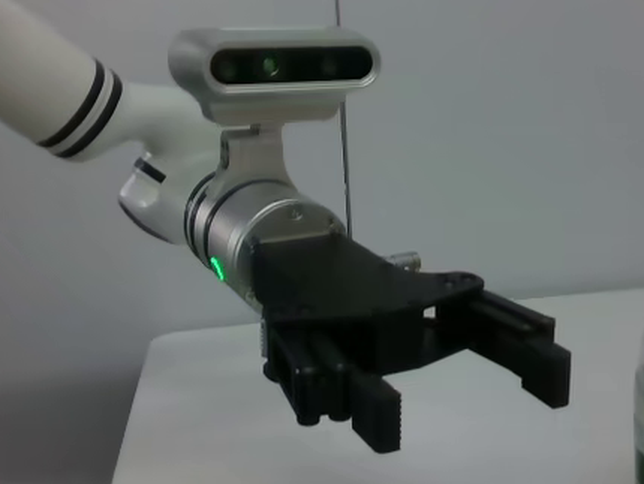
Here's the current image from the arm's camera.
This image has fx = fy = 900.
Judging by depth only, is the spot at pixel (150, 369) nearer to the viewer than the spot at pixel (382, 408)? no
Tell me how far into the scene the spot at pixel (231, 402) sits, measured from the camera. Roughly 66.3 centimeters.
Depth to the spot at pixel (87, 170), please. Roughly 79.0 centimeters from the viewpoint.
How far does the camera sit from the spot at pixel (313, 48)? That's 39.9 centimeters.
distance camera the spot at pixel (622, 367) The camera is 68.0 centimeters from the spot at pixel (622, 367).
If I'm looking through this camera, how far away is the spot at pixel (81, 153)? Its depth is about 50.5 centimeters.
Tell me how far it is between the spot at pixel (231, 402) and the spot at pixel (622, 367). My estimate is 29.2 centimeters.
